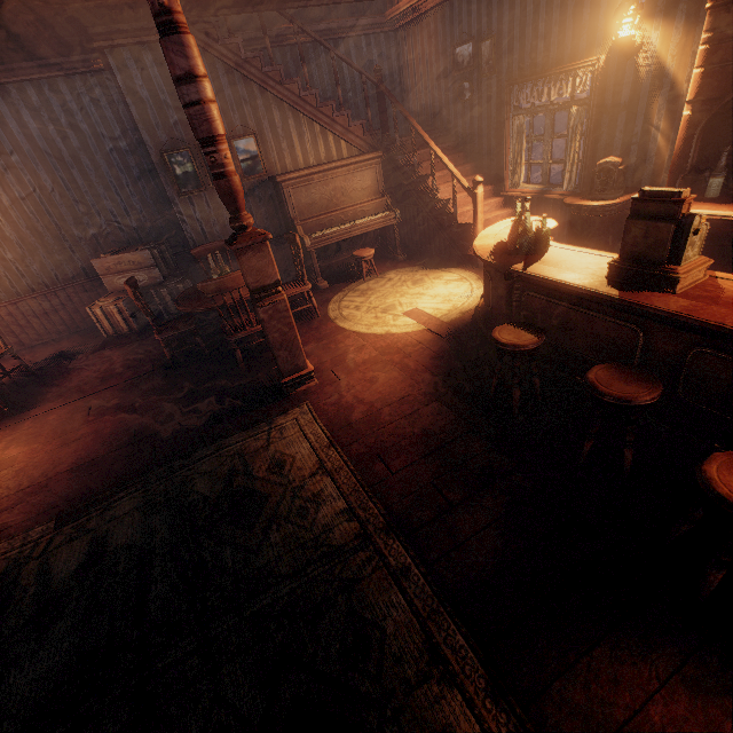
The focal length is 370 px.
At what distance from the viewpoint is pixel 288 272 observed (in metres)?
7.24

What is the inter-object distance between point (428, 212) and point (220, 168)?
4.58m

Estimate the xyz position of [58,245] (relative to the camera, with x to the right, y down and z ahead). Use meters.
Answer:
(-5.46, -2.15, 6.51)

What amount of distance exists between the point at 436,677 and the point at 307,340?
393 cm

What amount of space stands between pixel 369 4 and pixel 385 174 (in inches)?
127

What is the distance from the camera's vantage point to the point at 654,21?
4.02 metres

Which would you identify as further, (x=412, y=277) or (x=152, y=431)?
(x=412, y=277)

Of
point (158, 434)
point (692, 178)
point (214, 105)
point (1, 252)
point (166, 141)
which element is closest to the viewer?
point (214, 105)

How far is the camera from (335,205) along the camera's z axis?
6.59 m

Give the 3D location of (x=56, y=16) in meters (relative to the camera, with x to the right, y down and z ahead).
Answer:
(-3.56, -4.02, 4.21)

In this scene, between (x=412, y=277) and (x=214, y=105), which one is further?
(x=412, y=277)

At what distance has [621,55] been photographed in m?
4.39

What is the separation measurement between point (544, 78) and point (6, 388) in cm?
893

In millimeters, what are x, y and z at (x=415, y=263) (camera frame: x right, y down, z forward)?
(904, -1904, 6809)

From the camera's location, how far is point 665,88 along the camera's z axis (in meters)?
4.16

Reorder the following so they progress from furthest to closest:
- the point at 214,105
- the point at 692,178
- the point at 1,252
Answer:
the point at 1,252 > the point at 692,178 > the point at 214,105

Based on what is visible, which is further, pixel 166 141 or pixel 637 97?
pixel 166 141

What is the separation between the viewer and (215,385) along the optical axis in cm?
449

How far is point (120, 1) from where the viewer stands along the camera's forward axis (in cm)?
420

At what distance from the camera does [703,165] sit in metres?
4.09

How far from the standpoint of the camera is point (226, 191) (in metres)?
3.02

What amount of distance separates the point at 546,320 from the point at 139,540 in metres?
3.79

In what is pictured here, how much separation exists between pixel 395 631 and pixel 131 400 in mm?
4161
